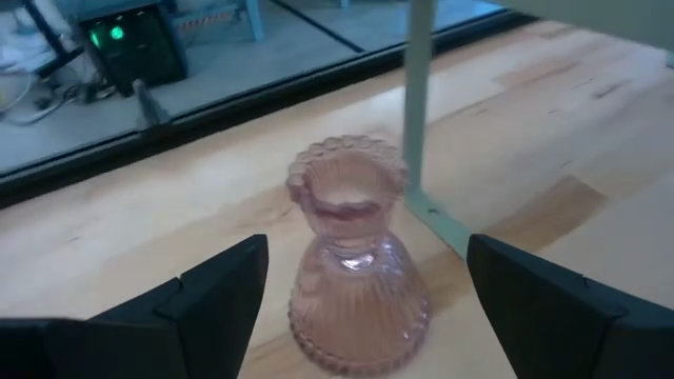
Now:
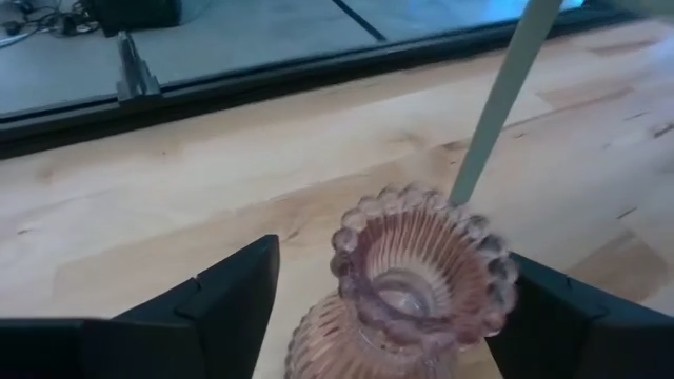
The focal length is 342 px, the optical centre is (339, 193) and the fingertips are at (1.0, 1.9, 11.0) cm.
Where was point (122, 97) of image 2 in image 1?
[142, 128]
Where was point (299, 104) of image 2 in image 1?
[285, 116]
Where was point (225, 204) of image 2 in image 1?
[228, 199]
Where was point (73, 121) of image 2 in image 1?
[105, 153]
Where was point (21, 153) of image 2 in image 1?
[68, 182]
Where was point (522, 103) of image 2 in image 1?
[479, 88]
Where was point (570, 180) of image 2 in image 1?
[519, 142]
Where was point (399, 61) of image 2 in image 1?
[371, 69]
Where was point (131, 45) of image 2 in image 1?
[146, 91]
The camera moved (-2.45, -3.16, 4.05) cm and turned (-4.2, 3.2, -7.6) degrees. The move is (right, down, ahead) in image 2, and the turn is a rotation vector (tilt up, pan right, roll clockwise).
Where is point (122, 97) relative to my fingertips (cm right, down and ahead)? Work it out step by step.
Match in image 1: (142, 128)
Lens distortion: small
Without the rotation = (142, 128) rotated by (4.2, -3.2, 7.6) degrees = (124, 71)
Parallax in y = 71 - 97 = -26 px
Pixels from centre = 71 - 193 = -122 px
Depth = (focal length * move down - pixels from centre * move ahead) / parallax = (342 * (-3.16) - (-122) * 4.05) / (-26) = (-1080.72 - (-494.1)) / (-26) = -586.62 / (-26) = 22.6 cm
Right of the camera ~ -14.5 cm
Down from the camera ~ -6.4 cm
From the fingertips = (right, down, depth) - fingertips = (-14.5, -6.4, 22.6) - (1.0, 1.9, 11.0) = (-15.5, -8.3, 11.6) cm
Between the fingers? no
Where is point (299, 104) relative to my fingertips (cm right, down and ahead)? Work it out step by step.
Match in image 1: (285, 116)
Lens distortion: small
Without the rotation = (285, 116) rotated by (4.2, -3.2, 7.6) degrees = (277, 80)
Parallax in y = 80 - 104 = -24 px
Pixels from centre = 80 - 193 = -113 px
Depth = (focal length * move down - pixels from centre * move ahead) / parallax = (342 * (-3.16) - (-113) * 4.05) / (-24) = (-1080.72 - (-457.65)) / (-24) = -623.07 / (-24) = 26.0 cm
Right of the camera = (x - centre x) * depth / focal length = (299 - 339) * 26.0 / 342 = -3.0 cm
Down from the camera = (y - centre y) * depth / focal length = (104 - 193) * 26.0 / 342 = -6.8 cm
From the fingertips = (right, down, depth) - fingertips = (-3.0, -6.8, 26.0) - (1.0, 1.9, 11.0) = (-4.0, -8.7, 15.0) cm
Between the fingers? no
